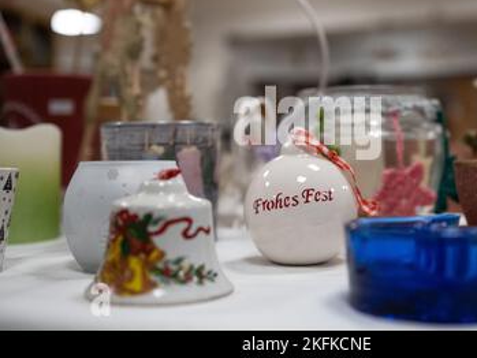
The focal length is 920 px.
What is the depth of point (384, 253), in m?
0.502
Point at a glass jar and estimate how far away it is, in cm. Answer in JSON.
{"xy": [394, 145], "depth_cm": 77.0}
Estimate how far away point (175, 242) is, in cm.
52.2
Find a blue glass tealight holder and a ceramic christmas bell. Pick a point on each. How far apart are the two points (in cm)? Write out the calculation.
Blue glass tealight holder: pixel (428, 268), depth ≈ 49.1 cm
Ceramic christmas bell: pixel (161, 248), depth ≈ 51.9 cm
Gap in the image plane ≈ 14.6 cm
Depth gap = 51.9 - 49.1 = 2.8 cm
Straight-line distance = √(gap in the image plane² + depth gap²) = √(14.6² + 2.8²) = 14.9 cm
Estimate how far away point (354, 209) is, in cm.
63.0
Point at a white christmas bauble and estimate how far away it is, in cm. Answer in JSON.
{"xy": [300, 208], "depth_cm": 61.1}
